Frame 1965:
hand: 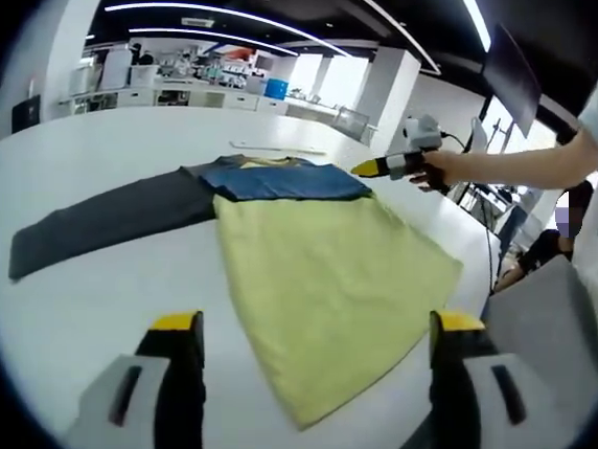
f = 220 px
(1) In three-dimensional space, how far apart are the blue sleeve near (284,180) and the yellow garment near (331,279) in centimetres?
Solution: I get 21.9 cm.
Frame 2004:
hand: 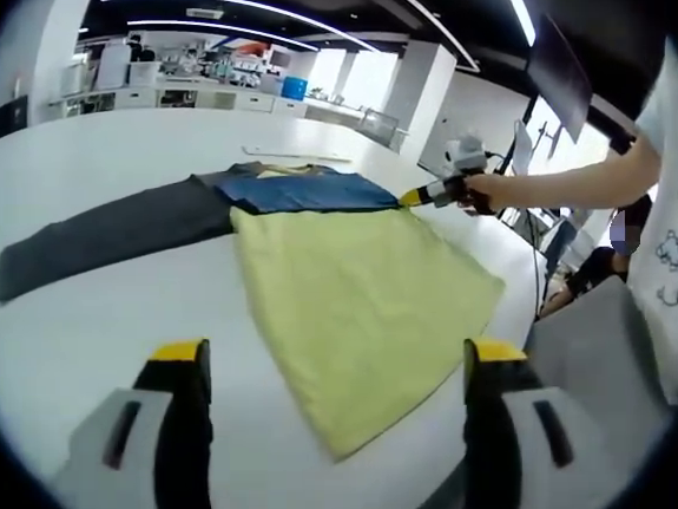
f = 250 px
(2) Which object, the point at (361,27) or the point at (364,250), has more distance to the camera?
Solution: The point at (361,27), I'd say.
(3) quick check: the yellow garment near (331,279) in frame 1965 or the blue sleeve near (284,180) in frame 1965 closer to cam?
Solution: The yellow garment is the nearer one.
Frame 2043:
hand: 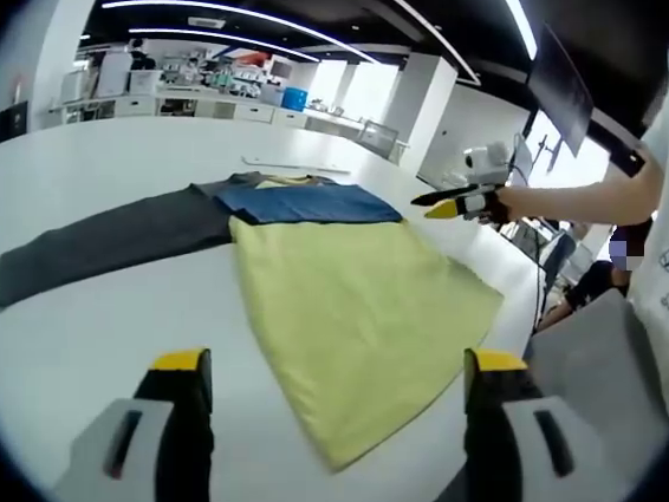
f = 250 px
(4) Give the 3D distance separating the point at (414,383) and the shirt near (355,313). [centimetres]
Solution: Roughly 8.5 cm in a straight line.
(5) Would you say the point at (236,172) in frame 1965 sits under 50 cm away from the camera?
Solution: yep
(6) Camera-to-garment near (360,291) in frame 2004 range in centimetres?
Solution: Maybe 24.3 cm.
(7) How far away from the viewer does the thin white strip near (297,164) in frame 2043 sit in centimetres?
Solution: Its depth is about 56.8 cm.
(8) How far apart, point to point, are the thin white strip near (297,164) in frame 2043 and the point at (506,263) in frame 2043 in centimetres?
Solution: ~57.1 cm
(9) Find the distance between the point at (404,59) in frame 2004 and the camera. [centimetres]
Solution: That's 358.5 cm.
